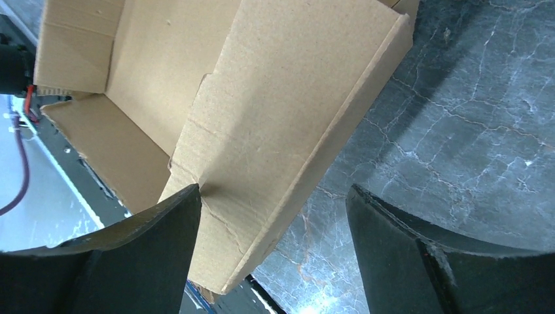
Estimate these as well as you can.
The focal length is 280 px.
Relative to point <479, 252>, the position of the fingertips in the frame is higher.
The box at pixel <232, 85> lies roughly 5.7 centimeters from the fingertips.
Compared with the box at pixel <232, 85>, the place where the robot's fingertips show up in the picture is lower.
